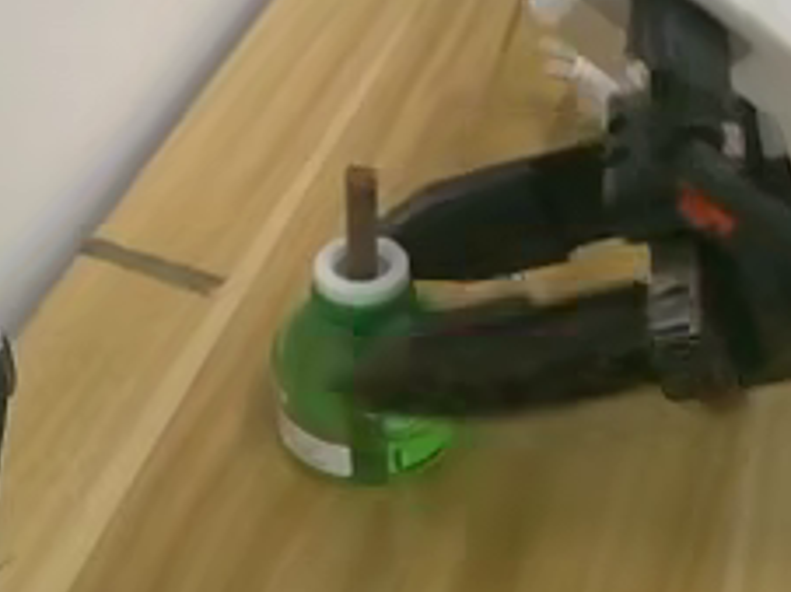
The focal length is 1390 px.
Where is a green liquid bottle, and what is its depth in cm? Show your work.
Position in the image: (327, 429)
Edges: (321, 253), (378, 481)
Size in the image = √((378 − 321)² + (481 − 253)²) = 235 px
Real size ≈ 5.4 cm
Depth = focal length × real size ÷ size in the image = 1390 × 5.4 ÷ 235 = 31.9 cm
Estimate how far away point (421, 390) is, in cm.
28.7
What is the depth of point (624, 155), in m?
0.223
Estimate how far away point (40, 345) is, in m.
0.364
